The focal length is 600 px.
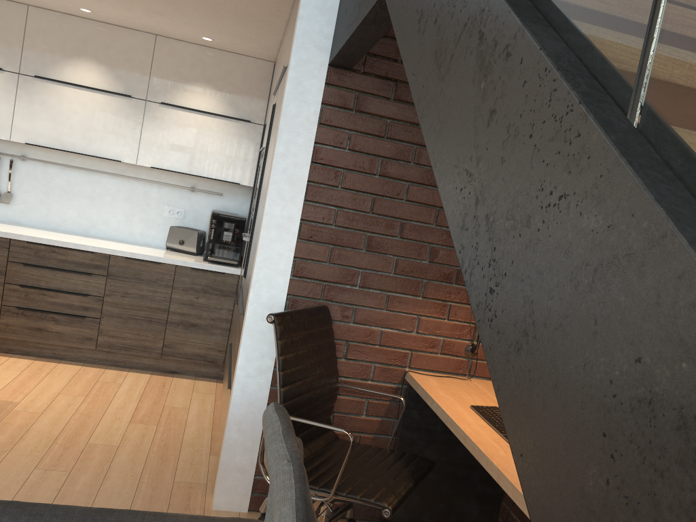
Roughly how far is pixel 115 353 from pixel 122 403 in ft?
2.38

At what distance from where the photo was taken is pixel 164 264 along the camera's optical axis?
168 inches

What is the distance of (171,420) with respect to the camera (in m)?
3.58

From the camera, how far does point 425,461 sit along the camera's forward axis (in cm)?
244

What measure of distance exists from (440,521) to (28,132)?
3723 millimetres

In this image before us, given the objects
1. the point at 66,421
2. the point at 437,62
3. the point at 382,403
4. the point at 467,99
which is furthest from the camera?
the point at 66,421

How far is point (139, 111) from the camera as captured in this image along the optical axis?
438 cm

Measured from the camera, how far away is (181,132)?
4448 mm

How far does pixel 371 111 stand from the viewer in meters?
2.60

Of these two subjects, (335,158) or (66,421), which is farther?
(66,421)

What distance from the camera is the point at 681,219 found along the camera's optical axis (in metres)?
0.42

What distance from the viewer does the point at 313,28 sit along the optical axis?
2.52m

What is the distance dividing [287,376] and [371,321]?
609 mm

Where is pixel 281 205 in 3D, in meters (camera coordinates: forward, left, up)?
(2.58, 0.29, 0.24)

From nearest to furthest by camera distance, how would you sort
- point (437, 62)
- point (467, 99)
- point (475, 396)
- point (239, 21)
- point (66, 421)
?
point (467, 99)
point (437, 62)
point (475, 396)
point (66, 421)
point (239, 21)

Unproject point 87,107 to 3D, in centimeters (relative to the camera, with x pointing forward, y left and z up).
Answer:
(431, 186, 110)

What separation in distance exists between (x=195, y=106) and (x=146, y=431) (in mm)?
2355

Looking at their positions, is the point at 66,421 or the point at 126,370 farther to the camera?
the point at 126,370

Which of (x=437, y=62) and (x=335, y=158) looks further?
(x=335, y=158)

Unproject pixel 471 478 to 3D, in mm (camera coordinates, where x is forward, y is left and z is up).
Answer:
(2873, -588, -1038)

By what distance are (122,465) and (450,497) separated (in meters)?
1.59

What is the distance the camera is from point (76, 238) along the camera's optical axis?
14.3ft

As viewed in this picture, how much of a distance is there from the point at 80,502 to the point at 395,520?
55.0 inches
